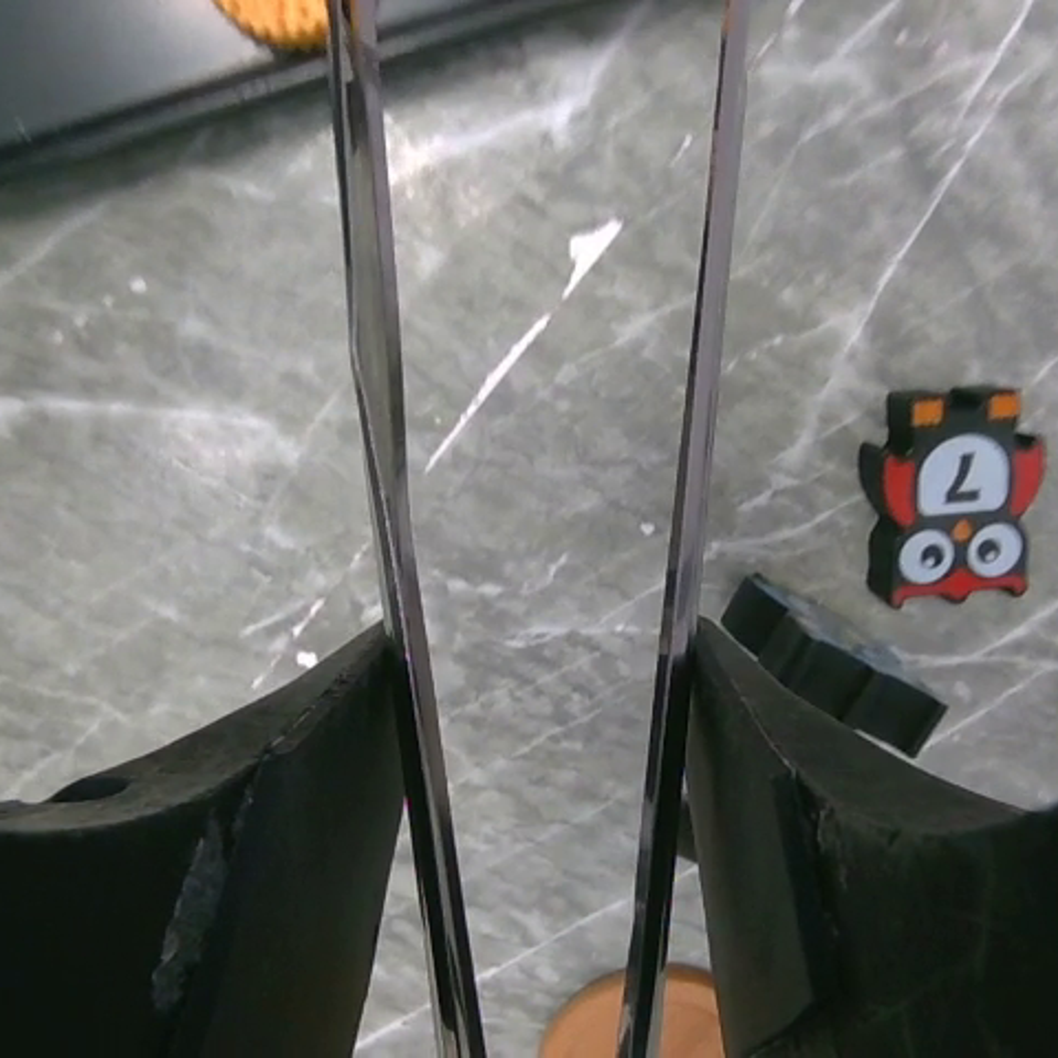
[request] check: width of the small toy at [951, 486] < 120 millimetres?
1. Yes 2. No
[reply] 1. Yes
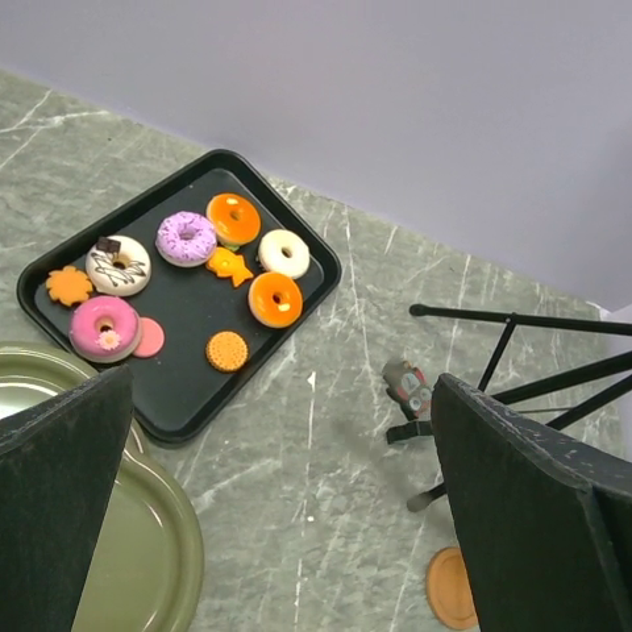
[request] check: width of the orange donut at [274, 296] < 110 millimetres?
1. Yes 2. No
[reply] 1. Yes
